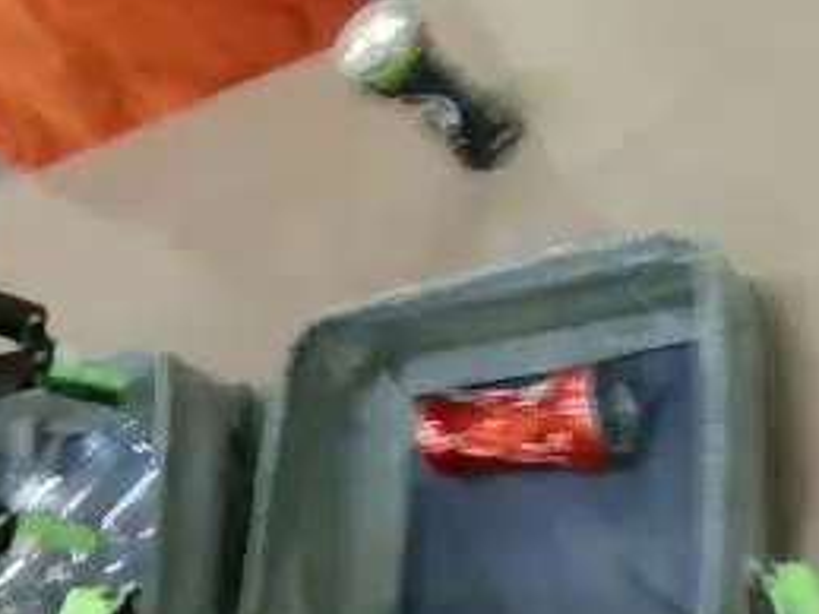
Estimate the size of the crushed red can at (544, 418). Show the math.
True size ≈ 12.9 cm
Endpoints: (414, 424), (638, 414)
Size in the image = √((638 - 414)² + (424 - 414)²) = 224 px
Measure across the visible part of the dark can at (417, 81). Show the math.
True size ≈ 14.0 cm
Endpoints: (353, 19), (501, 162)
Size in the image = √((501 - 353)² + (162 - 19)²) = 206 px
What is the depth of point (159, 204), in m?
1.022
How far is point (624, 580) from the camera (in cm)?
57.2
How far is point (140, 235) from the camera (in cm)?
101.8
